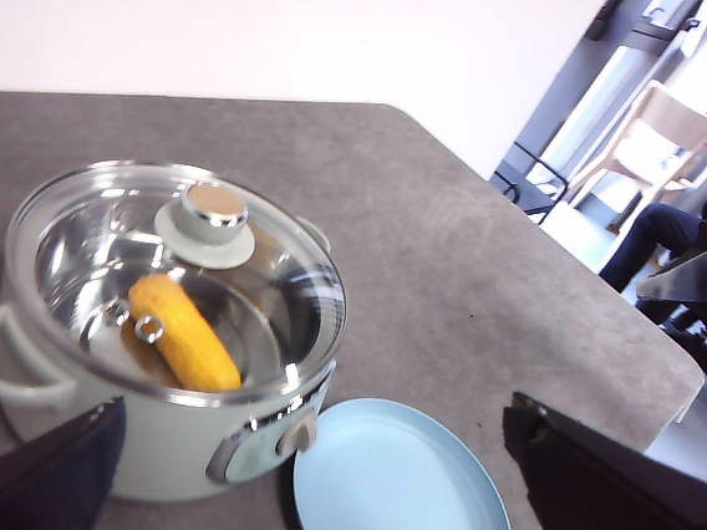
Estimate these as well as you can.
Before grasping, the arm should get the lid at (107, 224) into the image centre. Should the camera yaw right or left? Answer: Left.
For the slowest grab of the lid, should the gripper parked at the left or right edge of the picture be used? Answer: Right.
